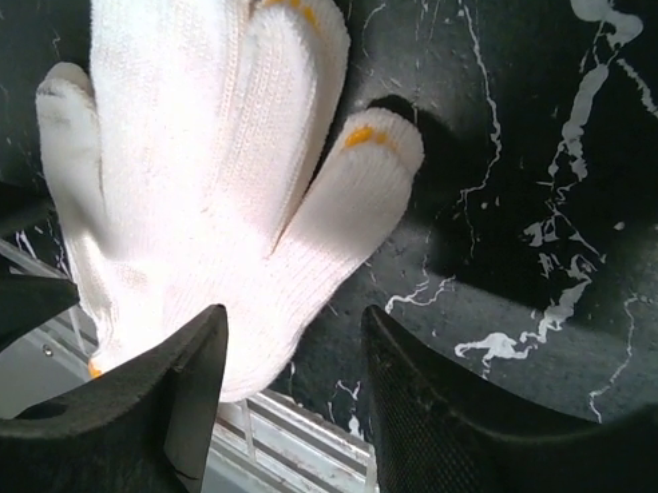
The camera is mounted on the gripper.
- distance camera the spot at pixel (230, 274)
Report lengths in metres.
- 0.187 meters
- From where the camera sits, does the glove at pixel (210, 189) lie nearer than the spot at pixel (400, 436)? Reply YES or NO.
- NO
- I want to know how far the spot at pixel (146, 484) is from the camera. Report lengths in metres.
- 0.074 meters
